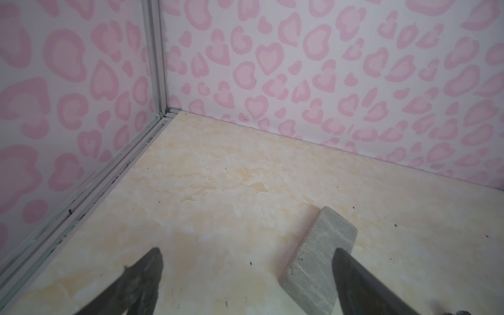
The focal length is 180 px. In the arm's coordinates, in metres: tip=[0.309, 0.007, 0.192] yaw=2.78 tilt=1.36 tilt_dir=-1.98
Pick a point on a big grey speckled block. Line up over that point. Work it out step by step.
Big grey speckled block: at (307, 278)
Spot straight below the gripper: below the picture
Error right in the picture ≈ 0.117 m
Error up in the picture ≈ 0.046 m
Picture right, in the arm's axes = (cos(yaw), sin(yaw)) = (cos(2.78), sin(2.78)) = (-0.935, 0.354)
Picture up, in the arm's axes = (-sin(yaw), cos(yaw)) = (-0.354, -0.935)
Move = error right × picture right + error up × picture up = 0.117 × (-0.935, 0.354) + 0.046 × (-0.354, -0.935) = (-0.126, -0.002) m
Goal = tip + move = (0.309, 0.007) + (-0.126, -0.002) = (0.183, 0.005) m
Length of the move = √((-0.126)² + (-0.002)²) = 0.126 m
Lined up to begin with (within 0.02 m)? 0.126 ≥ 0.02, so no
